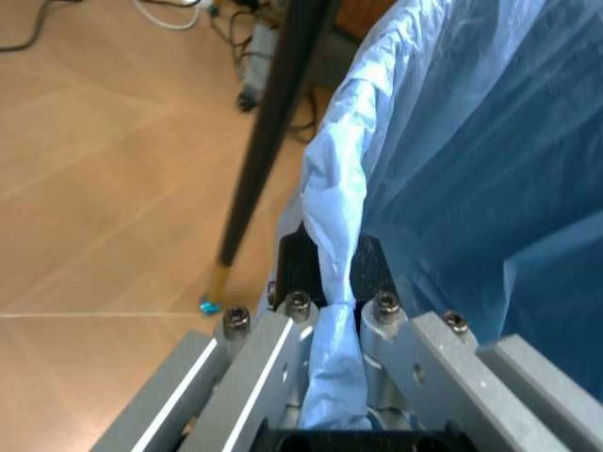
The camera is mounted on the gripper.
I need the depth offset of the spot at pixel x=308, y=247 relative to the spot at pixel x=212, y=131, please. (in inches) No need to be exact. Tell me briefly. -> Looks like -24 inches.
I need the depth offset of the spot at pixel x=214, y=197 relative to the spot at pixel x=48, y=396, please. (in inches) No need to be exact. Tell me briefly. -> Looks like 10 inches.
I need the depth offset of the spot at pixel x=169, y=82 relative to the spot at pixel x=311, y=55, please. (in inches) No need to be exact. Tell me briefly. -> Looks like 17 inches.
